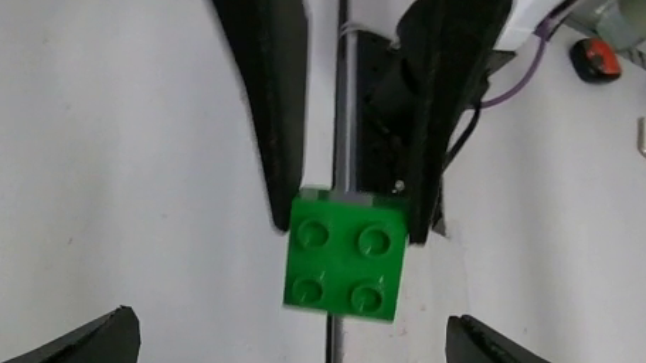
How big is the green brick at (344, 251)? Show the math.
Real size ≈ 3.2 cm
Endpoints: (336, 313), (353, 195)
Apparent size = sqrt((353 - 336)^2 + (313 - 195)^2) = 119 px
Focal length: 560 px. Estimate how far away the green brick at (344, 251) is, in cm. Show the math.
Depth = focal length * real size / apparent size = 560 * 3.2 / 119 = 15.1 cm
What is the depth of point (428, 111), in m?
0.12
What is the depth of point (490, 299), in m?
0.54
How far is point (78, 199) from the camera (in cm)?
38.0
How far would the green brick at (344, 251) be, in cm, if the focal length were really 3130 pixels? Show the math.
Depth = focal length * real size / apparent size = 3130 * 3.2 / 119 = 84.2 cm
